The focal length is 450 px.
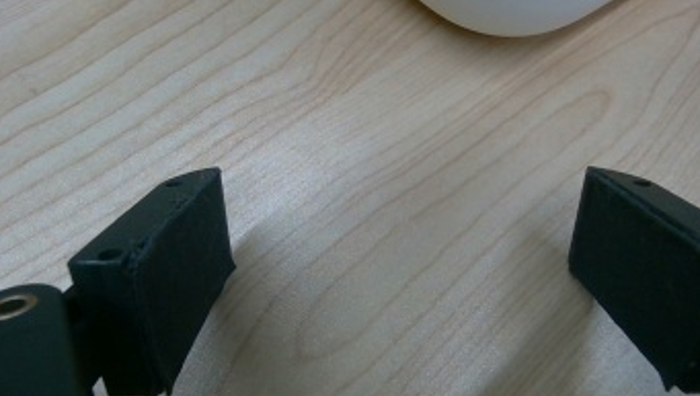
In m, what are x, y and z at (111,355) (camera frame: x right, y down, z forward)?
(-0.036, 0.024, 0.068)

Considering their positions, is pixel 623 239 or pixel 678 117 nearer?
pixel 623 239

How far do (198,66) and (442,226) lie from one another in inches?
3.25

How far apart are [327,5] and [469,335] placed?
10.5cm

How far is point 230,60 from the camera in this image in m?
0.13

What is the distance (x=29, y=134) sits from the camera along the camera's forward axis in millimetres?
122

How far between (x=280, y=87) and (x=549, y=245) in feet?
0.27

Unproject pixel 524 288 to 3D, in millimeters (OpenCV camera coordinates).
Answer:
(40, 21, 100)

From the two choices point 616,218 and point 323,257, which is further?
point 323,257

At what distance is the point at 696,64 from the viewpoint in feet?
0.41

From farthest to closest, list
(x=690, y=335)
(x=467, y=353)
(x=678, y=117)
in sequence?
(x=678, y=117) > (x=467, y=353) > (x=690, y=335)

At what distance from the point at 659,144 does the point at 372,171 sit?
0.08 m

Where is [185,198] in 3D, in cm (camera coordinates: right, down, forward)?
(-2.9, 0.0, 8.0)

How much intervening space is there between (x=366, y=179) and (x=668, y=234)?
0.221 feet

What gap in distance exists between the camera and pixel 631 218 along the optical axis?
2.75 inches

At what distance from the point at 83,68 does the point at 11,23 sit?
30 mm

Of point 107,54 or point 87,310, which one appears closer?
point 87,310

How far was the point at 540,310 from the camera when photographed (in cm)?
9.8

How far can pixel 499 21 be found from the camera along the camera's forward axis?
120mm

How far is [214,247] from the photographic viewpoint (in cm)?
8.8

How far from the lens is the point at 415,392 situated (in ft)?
0.30

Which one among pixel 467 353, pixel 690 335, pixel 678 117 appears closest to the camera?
pixel 690 335

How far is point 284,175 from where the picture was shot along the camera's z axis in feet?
0.38
